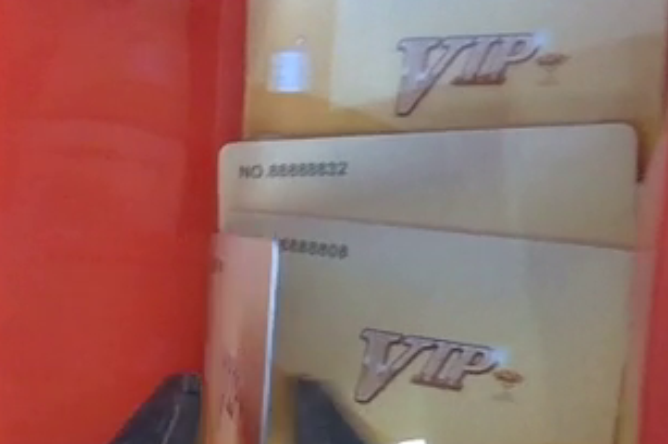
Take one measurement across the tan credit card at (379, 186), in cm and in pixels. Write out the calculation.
Physical size ≈ 8.6 cm
Edges: (218, 186), (636, 186)
Size in pixels = 636 − 218 = 418 px
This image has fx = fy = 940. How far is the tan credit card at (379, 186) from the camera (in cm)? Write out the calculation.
Depth = focal length × physical size / size in pixels = 940 × 8.6 / 418 = 19.3 cm
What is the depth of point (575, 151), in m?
0.176
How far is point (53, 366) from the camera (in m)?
0.170
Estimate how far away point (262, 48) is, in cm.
20.5
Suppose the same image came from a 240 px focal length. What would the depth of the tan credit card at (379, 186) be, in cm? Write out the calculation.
Depth = focal length × physical size / size in pixels = 240 × 8.6 / 418 = 4.9 cm
